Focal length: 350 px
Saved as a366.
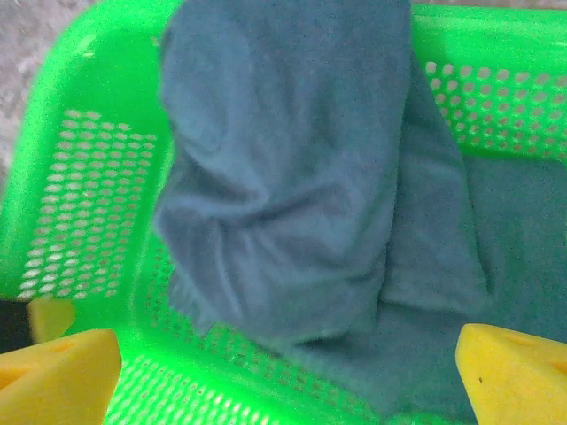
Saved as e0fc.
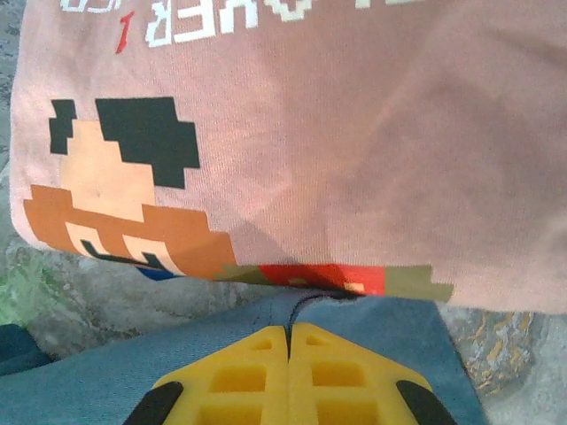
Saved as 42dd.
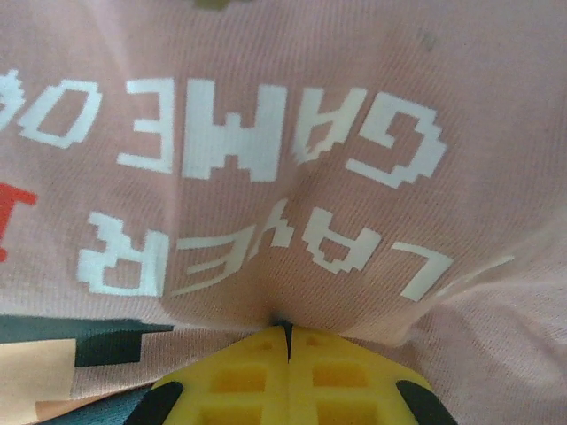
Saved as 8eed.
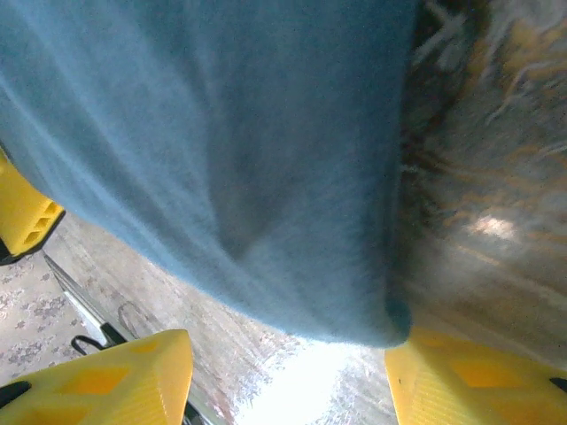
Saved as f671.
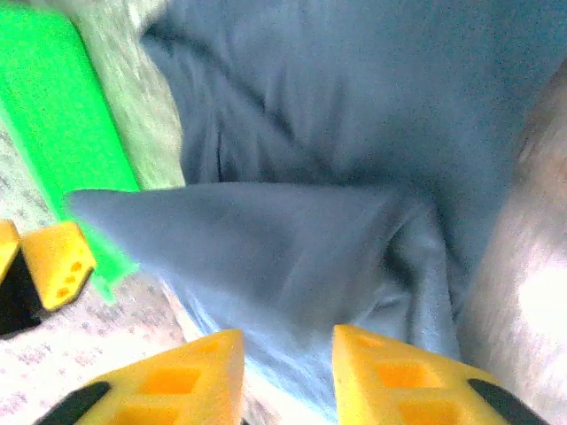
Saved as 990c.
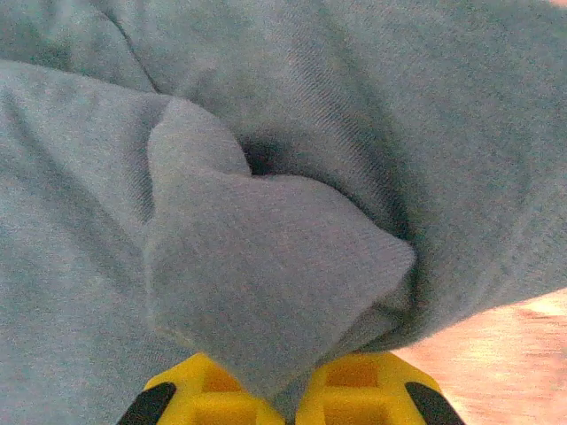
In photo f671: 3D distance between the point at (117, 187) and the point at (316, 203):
36.7 centimetres
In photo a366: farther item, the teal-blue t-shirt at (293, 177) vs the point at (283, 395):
the point at (283, 395)
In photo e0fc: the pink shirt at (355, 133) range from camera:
9.1 centimetres
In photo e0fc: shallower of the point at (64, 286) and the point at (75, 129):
the point at (75, 129)
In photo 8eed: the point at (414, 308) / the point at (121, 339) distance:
43.9 centimetres
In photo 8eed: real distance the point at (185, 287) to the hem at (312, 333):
10.7 centimetres
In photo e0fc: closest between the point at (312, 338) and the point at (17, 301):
the point at (312, 338)
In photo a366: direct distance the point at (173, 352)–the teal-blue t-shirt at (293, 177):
18.6 centimetres
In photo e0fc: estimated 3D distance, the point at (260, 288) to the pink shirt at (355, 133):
19.9 centimetres
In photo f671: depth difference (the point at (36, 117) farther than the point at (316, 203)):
21.3 centimetres
